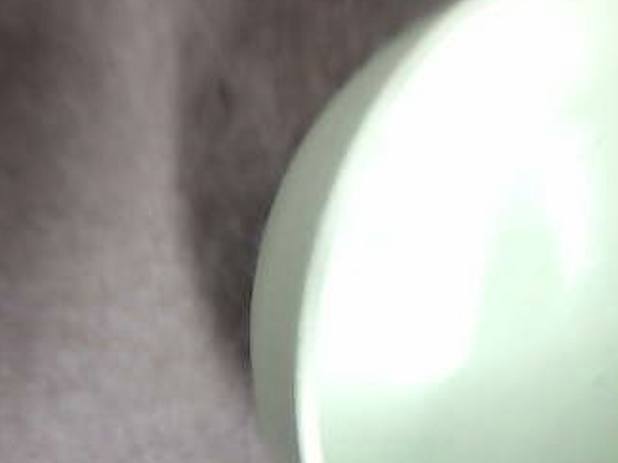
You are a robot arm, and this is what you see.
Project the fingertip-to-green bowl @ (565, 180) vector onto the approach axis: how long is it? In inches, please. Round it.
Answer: 4
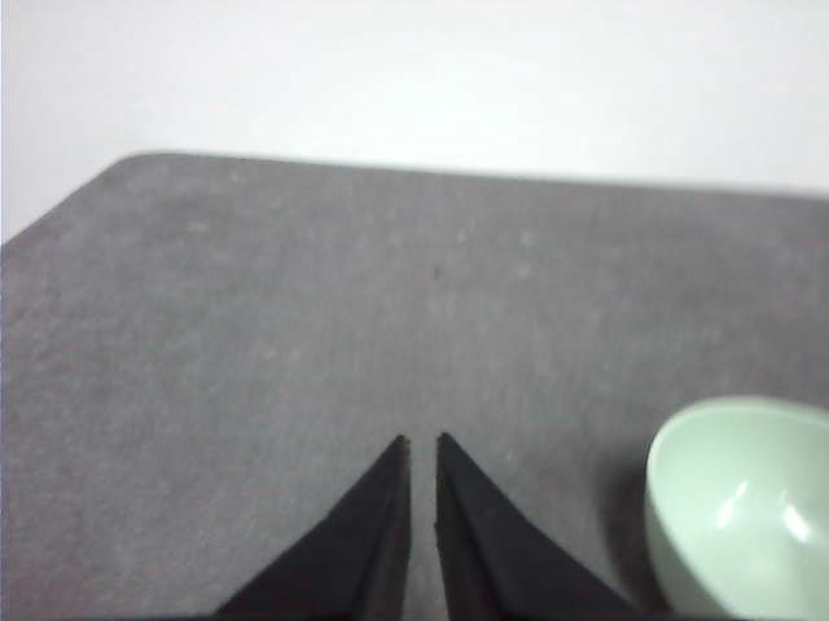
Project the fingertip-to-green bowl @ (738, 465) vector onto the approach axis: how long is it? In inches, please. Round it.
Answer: 5
